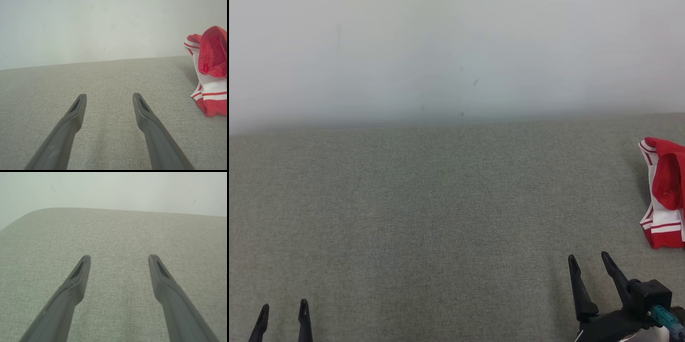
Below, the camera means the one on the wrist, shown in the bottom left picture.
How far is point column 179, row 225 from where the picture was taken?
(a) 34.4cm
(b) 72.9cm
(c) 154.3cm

(a)

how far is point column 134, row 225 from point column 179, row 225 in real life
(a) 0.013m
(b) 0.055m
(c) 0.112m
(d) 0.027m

(c)

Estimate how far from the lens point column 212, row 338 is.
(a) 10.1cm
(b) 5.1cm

(b)

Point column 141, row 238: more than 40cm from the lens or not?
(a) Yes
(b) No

(b)

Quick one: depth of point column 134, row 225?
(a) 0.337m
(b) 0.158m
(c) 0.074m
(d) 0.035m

(a)

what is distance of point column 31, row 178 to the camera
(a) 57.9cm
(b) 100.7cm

(a)

